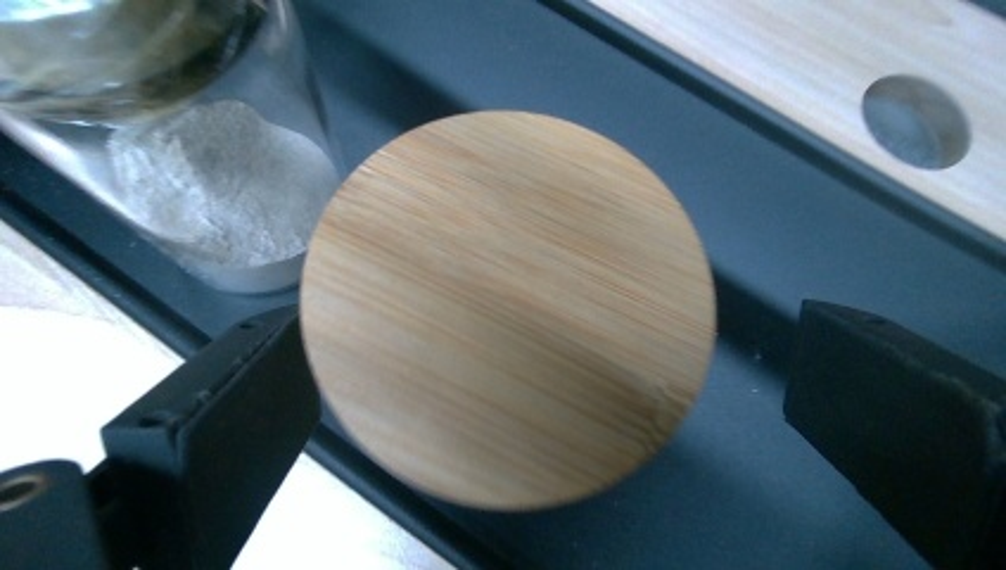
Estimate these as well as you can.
Q1. How wide does the hand have to open to take the round lid at (508, 309)? (Unit: cm) No need to be exact. Write numbers in words.
A1. seven centimetres

Q2. What's the distance from my viewpoint to the round lid at (508, 309)? (Unit: cm) No need to be exact. Write numbers in words.
A2. eight centimetres

